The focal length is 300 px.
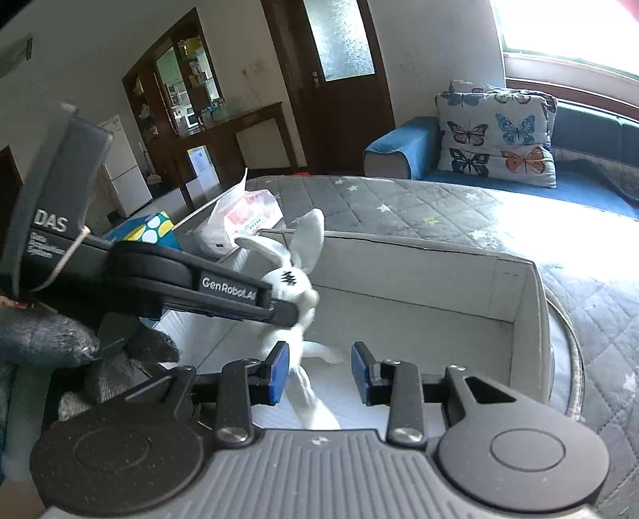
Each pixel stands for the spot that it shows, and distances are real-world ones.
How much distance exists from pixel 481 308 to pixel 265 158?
8.942 feet

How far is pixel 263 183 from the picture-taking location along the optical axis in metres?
0.70

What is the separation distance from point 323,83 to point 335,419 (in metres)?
2.50

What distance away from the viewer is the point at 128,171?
10.594ft

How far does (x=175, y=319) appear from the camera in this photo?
241mm

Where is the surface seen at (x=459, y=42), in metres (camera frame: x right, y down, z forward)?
(0.820, -1.373, 1.186)

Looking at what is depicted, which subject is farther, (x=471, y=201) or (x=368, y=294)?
(x=471, y=201)

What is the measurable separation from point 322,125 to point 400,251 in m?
2.39

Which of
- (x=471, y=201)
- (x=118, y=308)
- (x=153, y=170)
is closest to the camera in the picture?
(x=118, y=308)

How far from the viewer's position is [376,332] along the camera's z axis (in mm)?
265

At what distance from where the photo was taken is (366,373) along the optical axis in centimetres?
10.1

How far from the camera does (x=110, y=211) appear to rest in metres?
3.44

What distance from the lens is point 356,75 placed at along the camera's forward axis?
6.433 feet

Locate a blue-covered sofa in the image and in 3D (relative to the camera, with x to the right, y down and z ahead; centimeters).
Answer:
[403,137], at (38.6, -63.2, 121.3)

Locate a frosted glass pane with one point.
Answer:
(343,76)

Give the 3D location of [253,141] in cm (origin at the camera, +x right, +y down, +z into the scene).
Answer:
(-62.8, -127.7, 256.9)

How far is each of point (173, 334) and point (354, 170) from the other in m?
2.35

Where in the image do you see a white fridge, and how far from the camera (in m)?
(123, 175), 3.184 m

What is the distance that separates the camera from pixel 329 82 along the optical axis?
79.13 inches

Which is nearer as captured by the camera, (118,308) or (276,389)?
(276,389)
